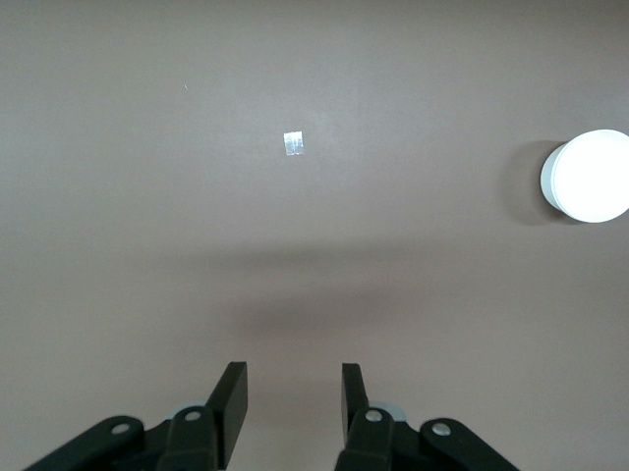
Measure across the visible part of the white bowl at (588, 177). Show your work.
Actual span ≈ 11.5 cm
Edges: (584, 133), (584, 222)
Span in pixels = 222 - 133 = 89 px
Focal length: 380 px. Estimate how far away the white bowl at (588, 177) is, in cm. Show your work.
Depth = focal length × actual span / span in pixels = 380 × 11.5 / 89 = 49.1 cm
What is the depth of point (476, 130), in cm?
52.3
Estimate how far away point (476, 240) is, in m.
0.547
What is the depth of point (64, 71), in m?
0.500
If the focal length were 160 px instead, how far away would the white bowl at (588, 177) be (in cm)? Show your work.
Depth = focal length × actual span / span in pixels = 160 × 11.5 / 89 = 20.7 cm
